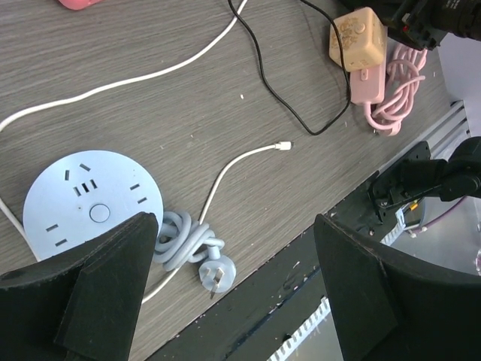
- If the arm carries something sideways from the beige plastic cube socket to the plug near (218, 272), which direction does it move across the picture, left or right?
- Left
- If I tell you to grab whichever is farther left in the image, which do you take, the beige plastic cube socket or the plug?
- The plug
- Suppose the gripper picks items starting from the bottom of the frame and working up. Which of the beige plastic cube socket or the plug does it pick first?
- The plug
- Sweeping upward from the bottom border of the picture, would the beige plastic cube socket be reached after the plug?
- Yes
